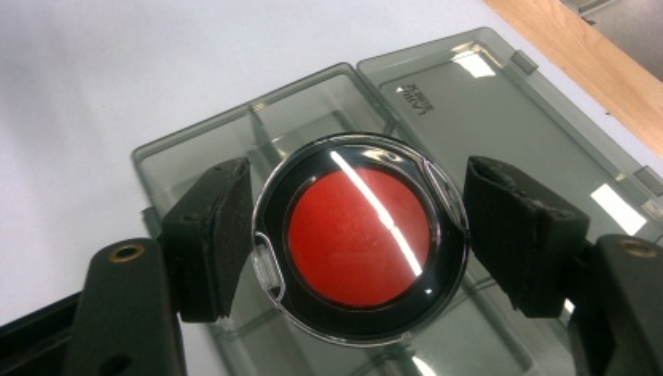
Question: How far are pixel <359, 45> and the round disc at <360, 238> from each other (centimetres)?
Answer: 22.5

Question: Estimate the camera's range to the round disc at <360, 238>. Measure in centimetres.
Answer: 8.5

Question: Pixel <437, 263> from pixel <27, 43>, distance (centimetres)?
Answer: 32.1

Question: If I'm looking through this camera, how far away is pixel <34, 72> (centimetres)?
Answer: 24.0

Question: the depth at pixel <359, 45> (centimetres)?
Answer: 27.2

